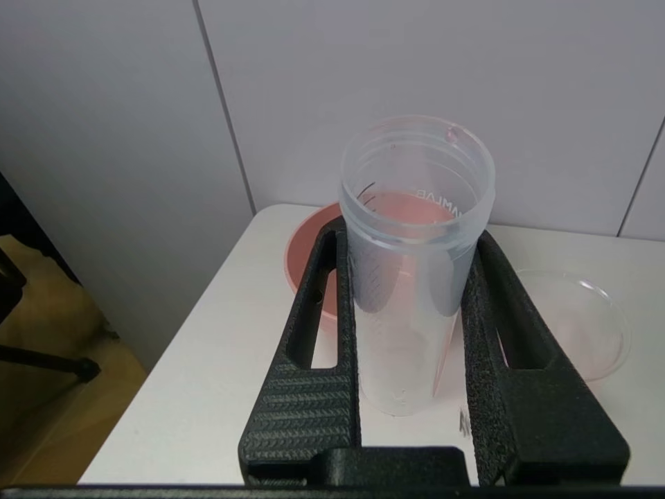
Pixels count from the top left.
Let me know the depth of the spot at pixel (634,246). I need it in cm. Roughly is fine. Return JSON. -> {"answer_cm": 42}
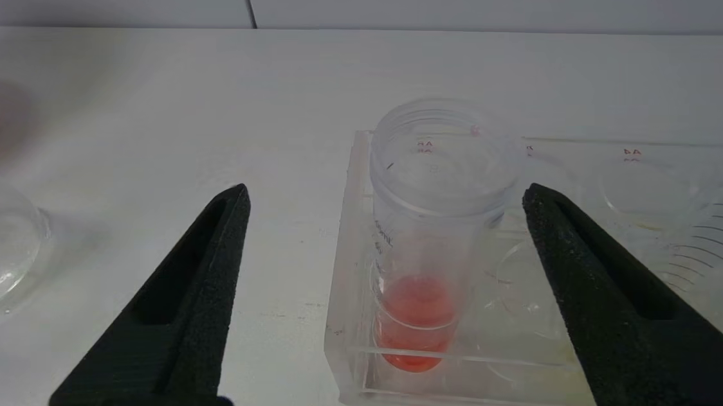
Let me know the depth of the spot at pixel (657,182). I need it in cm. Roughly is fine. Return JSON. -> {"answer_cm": 23}
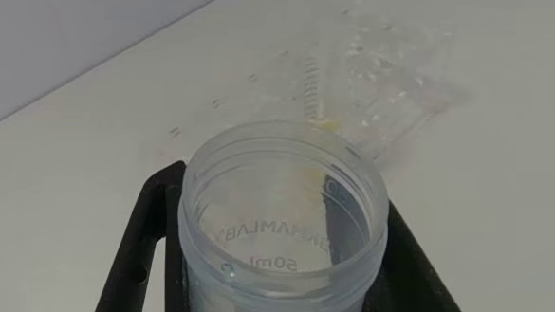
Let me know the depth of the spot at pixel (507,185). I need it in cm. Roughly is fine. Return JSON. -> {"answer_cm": 46}
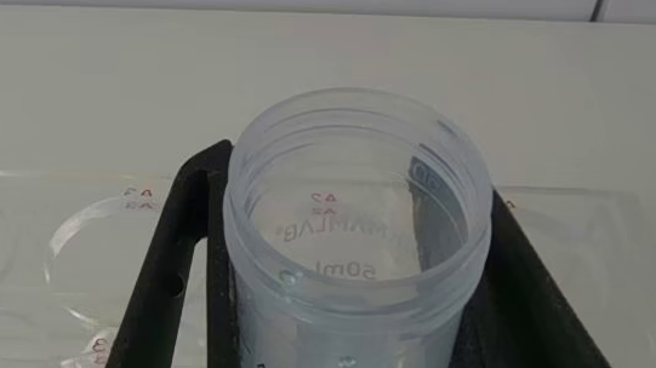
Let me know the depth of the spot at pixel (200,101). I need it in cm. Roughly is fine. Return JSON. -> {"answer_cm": 30}
